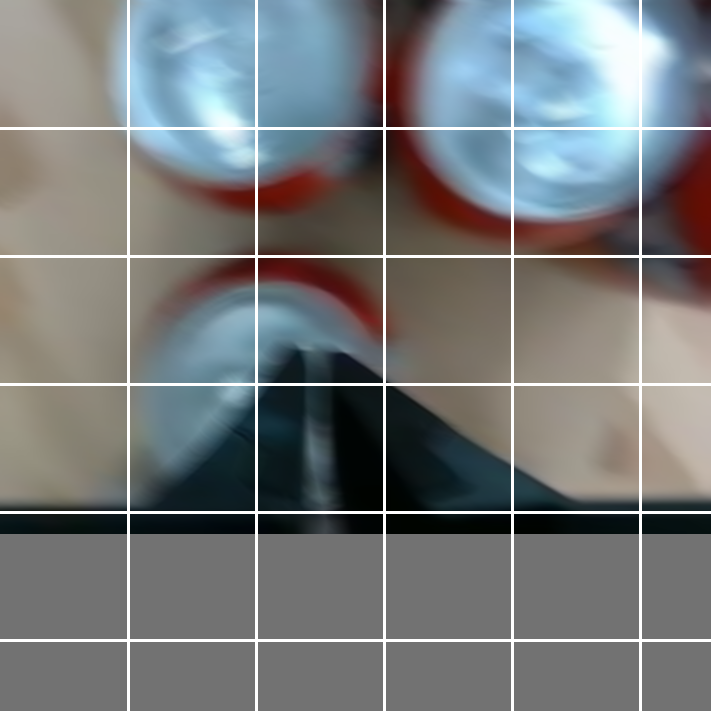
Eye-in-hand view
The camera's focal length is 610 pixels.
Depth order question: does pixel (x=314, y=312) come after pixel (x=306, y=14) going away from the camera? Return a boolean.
true
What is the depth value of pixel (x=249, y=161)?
About 133 millimetres from the camera.
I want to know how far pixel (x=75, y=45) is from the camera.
I'd say 291 millimetres.
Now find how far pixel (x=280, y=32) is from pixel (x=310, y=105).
roughly 17 millimetres
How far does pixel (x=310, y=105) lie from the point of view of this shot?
133 millimetres.
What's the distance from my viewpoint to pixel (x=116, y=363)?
Its depth is about 300 millimetres.
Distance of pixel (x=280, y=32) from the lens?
It's 131 millimetres away.
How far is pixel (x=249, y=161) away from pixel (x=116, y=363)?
207 millimetres or so.
